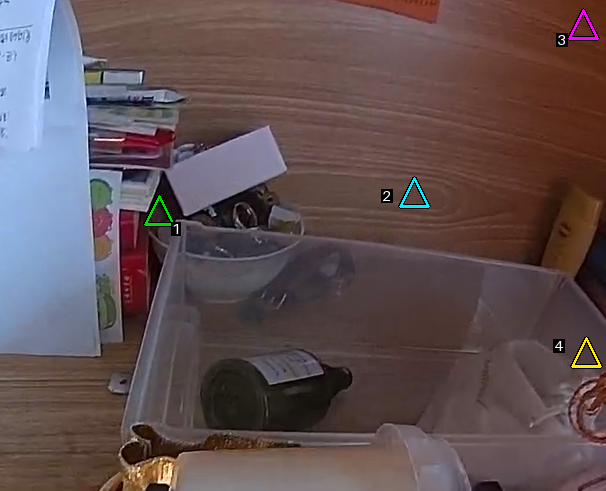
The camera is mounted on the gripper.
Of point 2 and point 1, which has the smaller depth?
Point 1 is closest.
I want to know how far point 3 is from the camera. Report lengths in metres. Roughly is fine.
The camera is 0.40 m from point 3.
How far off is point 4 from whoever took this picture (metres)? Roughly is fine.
Around 0.29 m.
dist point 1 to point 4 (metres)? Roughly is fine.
About 0.29 m.
